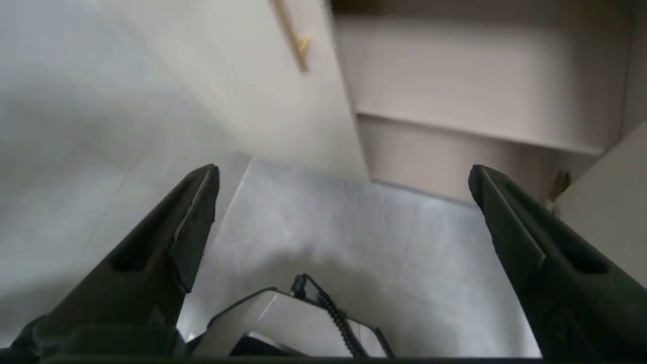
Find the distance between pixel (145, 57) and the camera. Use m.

0.628 meters

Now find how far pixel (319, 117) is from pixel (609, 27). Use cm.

51.2 centimeters

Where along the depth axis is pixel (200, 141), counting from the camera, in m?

0.835 meters

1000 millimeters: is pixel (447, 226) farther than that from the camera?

No

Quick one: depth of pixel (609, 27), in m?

0.561 meters

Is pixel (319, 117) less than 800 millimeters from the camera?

Yes

